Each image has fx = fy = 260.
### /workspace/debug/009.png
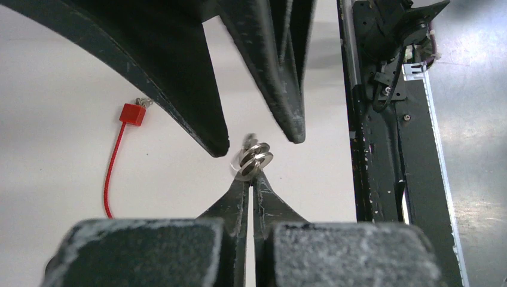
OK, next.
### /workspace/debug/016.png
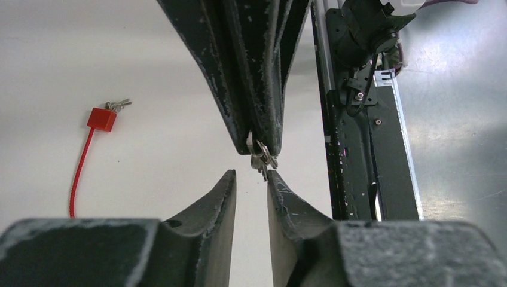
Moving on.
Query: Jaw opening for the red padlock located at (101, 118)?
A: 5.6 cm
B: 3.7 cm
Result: B
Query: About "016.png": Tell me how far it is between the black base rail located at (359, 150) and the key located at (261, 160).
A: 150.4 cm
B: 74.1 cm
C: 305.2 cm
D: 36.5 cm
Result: D
